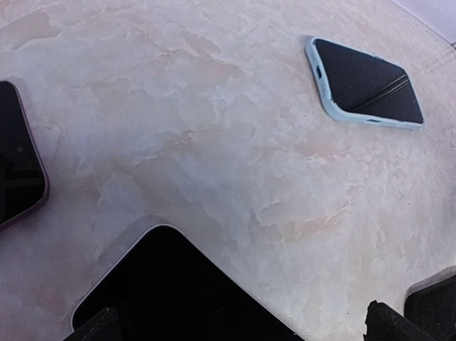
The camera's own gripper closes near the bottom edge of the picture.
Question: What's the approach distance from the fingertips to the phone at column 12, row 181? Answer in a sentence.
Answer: To be level with the phone at column 12, row 181, the gripper must still advance 28 millimetres.

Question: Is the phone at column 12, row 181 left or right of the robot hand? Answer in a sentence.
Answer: Aligning the TCP with the phone at column 12, row 181 requires a shift to the left.

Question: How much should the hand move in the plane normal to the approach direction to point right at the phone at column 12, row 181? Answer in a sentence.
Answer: The in-plane displacement from the gripper axis to the phone at column 12, row 181 amounts to 100 millimetres to the left and 43 millimetres up.

